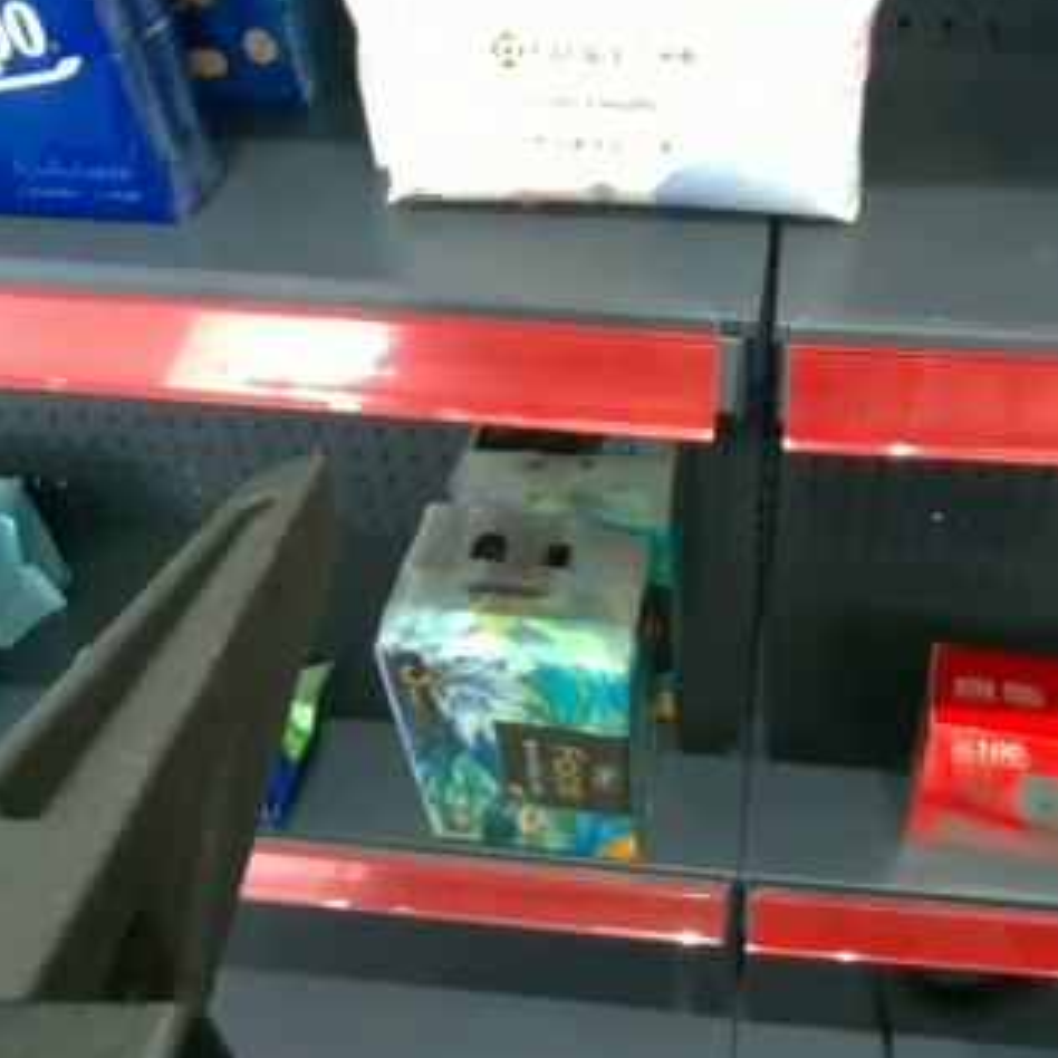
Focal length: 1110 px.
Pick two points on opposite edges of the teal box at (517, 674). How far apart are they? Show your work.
Real size ≈ 20.4 cm
Endpoints: (501, 844), (534, 514)
Size in the image = √((534 − 501)² + (844 − 514)²) = 332 px
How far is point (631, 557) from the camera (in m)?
0.606
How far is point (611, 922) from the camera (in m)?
0.683
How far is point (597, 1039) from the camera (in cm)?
84.7
